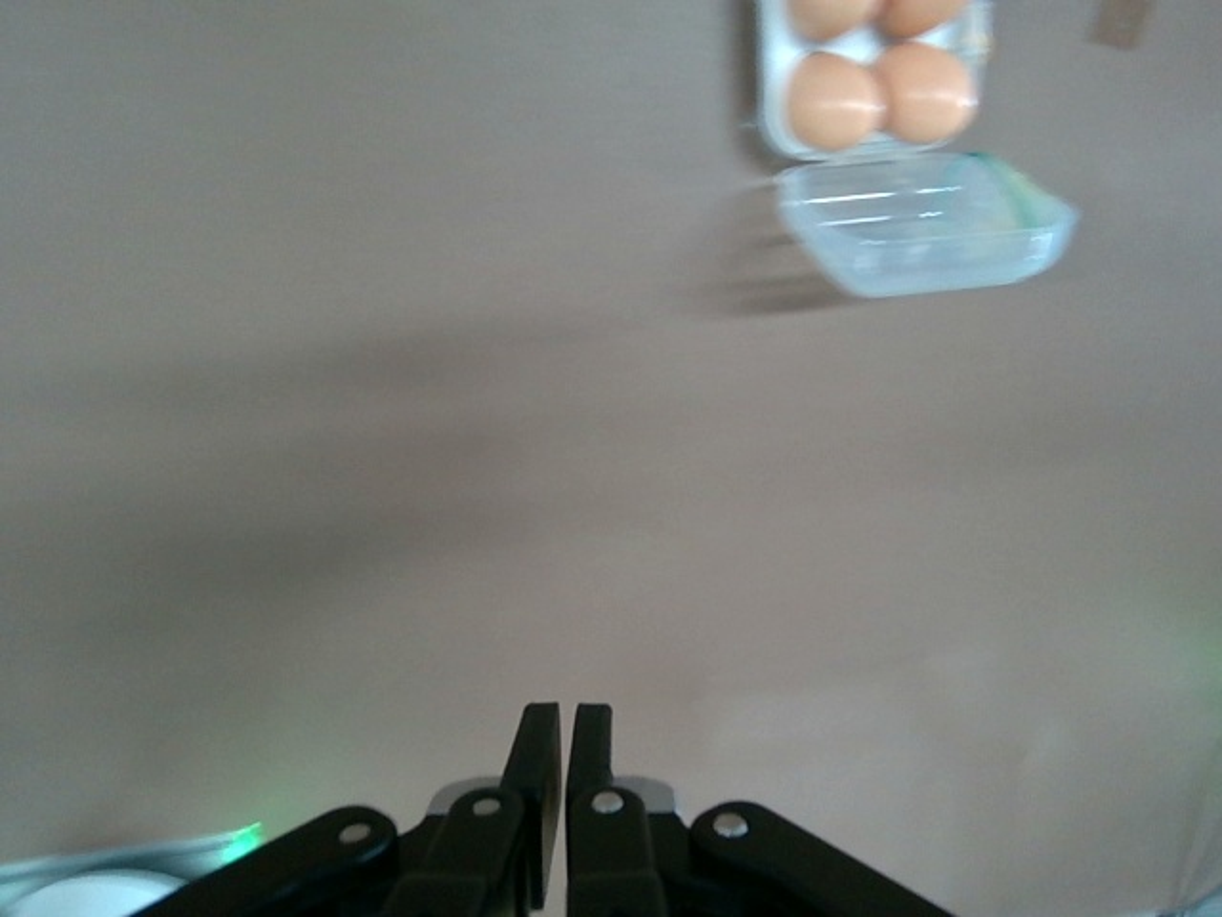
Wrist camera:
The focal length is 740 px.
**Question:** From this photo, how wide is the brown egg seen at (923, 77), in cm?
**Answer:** approx. 4.2 cm

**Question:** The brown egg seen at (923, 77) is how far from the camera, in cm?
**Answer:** approx. 34.3 cm

